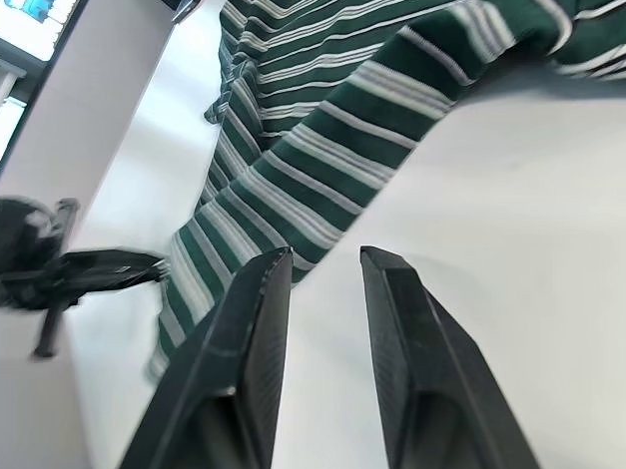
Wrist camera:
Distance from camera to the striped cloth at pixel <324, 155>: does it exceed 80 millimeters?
Yes.
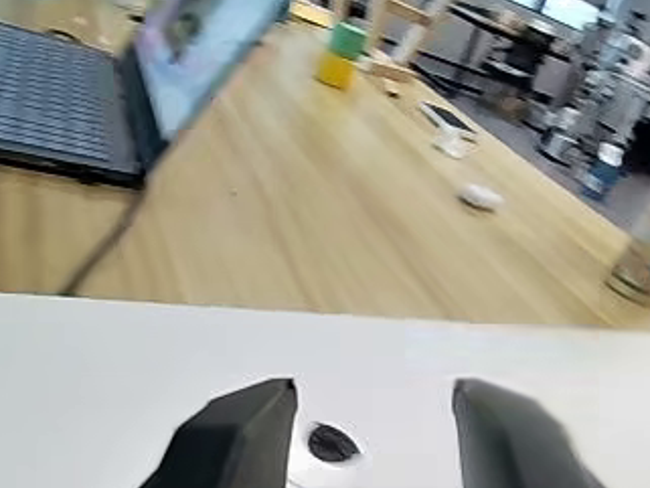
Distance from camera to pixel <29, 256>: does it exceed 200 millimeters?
Yes.
